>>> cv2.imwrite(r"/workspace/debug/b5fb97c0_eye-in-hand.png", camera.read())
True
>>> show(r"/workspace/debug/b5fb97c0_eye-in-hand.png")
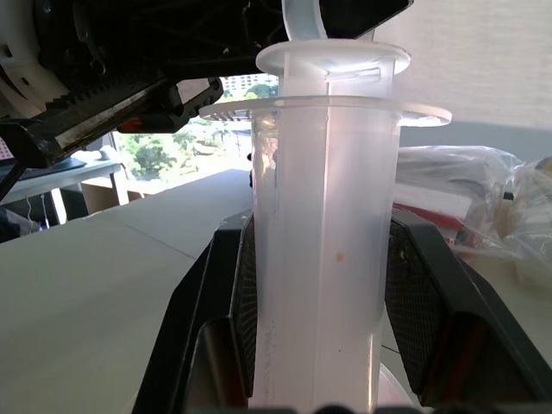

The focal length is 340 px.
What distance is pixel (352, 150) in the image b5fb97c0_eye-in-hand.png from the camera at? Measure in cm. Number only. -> 7.4
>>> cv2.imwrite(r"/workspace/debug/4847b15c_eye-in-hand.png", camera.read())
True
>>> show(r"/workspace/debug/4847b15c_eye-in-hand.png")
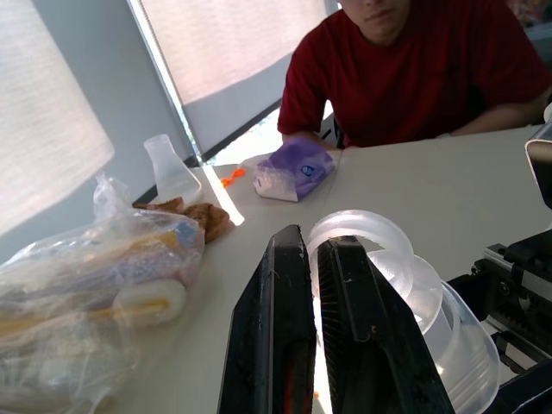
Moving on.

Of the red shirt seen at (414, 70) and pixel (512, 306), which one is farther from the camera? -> red shirt seen at (414, 70)
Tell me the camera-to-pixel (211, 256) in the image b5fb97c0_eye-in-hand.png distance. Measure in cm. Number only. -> 7.4
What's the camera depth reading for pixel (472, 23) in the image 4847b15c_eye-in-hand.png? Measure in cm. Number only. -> 69.8
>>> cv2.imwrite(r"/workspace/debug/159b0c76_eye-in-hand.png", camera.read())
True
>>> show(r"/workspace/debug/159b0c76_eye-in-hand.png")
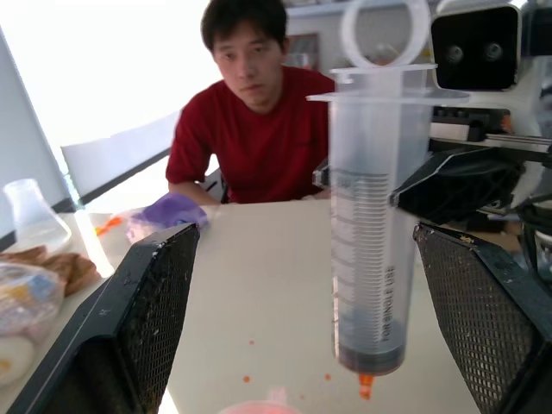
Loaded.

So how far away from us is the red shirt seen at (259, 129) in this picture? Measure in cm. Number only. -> 92.6
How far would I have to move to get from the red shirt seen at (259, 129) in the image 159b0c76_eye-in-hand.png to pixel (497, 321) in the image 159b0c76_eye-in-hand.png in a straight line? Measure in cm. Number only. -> 89.7
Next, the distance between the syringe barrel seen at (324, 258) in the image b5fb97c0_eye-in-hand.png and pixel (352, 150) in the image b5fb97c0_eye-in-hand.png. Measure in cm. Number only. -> 2.5
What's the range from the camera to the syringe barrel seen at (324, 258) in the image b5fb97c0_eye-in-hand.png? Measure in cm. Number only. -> 7.9
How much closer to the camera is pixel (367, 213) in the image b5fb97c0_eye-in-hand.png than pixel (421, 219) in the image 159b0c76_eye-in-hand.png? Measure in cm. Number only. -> 5.6
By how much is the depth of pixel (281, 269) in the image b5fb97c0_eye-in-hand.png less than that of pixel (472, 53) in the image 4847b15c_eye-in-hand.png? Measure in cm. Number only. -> 64.5
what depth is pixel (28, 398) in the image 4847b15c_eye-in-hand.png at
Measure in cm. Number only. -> 30.0
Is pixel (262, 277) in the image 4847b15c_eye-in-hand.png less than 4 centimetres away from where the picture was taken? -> no
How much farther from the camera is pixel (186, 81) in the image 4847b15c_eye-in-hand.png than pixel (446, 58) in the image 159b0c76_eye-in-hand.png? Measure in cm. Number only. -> 88.6
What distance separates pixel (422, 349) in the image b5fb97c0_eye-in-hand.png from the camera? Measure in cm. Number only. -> 6.6
